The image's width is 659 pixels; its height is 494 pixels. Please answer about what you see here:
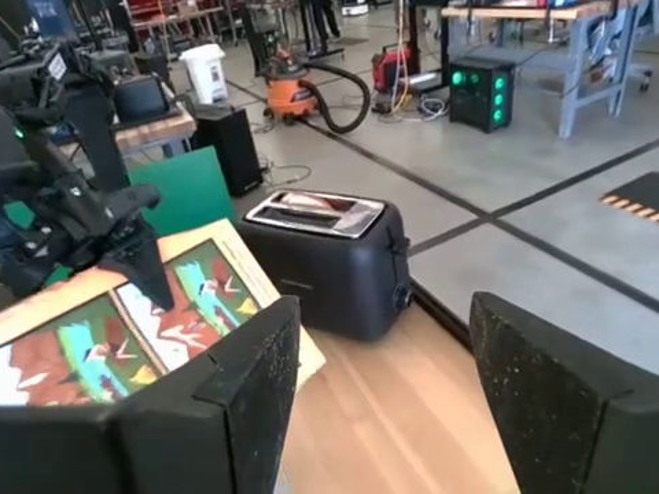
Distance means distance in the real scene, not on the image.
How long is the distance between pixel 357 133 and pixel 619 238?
218.3cm

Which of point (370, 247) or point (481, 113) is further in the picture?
point (481, 113)

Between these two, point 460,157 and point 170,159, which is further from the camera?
point 460,157

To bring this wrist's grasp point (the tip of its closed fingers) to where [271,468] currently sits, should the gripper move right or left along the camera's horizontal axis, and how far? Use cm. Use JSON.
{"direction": "left", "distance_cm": 2.3}

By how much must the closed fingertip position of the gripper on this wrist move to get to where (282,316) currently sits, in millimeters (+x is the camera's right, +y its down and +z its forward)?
(-22, -4, -16)

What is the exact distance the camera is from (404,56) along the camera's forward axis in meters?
4.049

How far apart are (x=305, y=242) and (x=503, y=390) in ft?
1.698

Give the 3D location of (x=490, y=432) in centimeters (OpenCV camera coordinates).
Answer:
(18.5, 21.3, 50.7)

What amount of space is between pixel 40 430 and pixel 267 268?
0.631 meters

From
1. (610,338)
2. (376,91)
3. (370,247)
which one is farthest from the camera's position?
(376,91)

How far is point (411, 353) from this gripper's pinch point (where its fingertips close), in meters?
0.546

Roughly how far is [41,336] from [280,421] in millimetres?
341

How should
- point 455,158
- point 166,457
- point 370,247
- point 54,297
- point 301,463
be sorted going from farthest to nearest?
point 455,158 → point 370,247 → point 301,463 → point 54,297 → point 166,457

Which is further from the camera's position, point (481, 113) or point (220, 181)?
point (481, 113)

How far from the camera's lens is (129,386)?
0.374 meters

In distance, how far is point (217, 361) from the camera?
0.073 m

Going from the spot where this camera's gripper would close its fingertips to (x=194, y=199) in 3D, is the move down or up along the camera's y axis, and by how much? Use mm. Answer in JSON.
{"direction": "up", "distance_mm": 230}

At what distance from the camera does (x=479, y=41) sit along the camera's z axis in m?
3.530

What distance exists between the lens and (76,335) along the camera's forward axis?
365 millimetres

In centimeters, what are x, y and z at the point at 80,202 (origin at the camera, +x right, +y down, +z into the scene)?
(-21.2, -3.8, 38.2)

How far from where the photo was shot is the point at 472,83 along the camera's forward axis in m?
3.192

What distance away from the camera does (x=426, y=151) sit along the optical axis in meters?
3.099

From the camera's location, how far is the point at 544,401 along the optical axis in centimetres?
7.2

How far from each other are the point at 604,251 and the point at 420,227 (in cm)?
84.5

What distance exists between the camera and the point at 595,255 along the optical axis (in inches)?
75.29

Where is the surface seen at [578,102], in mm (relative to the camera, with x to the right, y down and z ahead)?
(1588, -923, 2791)

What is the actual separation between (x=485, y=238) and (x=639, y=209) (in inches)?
30.08
